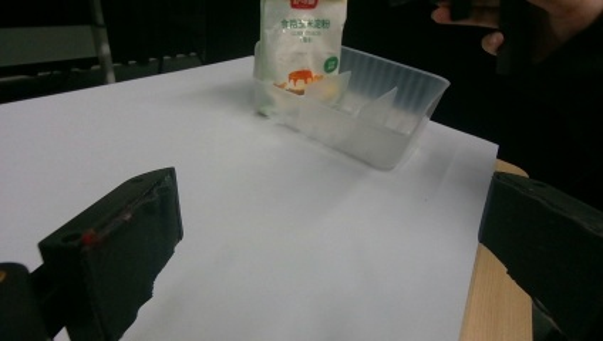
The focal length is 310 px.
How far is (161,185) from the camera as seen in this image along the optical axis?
3.04 inches

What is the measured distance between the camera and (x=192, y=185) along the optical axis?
0.950ft

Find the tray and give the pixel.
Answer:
(384, 117)

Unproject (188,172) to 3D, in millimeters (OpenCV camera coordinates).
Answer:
(-112, 2, 304)

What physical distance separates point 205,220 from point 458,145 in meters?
0.39

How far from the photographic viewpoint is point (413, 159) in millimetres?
403

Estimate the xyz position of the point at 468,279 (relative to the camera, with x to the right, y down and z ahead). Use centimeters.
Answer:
(13.6, 8.8, 24.9)

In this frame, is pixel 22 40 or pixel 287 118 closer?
pixel 287 118

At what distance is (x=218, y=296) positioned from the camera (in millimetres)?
203

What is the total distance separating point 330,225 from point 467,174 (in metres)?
0.23

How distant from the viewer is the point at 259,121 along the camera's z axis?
16.52 inches

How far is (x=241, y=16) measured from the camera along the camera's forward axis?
1.33m

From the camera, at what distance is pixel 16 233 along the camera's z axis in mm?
216

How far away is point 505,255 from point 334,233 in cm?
19.1

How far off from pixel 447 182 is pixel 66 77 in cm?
226.3

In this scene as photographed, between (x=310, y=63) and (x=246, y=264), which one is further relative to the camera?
(x=310, y=63)

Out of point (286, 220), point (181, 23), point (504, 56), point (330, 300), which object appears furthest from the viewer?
point (181, 23)

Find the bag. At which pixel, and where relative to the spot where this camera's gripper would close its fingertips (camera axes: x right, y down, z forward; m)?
(303, 49), offset (-0.007, -0.170, 0.296)

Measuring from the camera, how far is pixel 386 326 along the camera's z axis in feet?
0.67
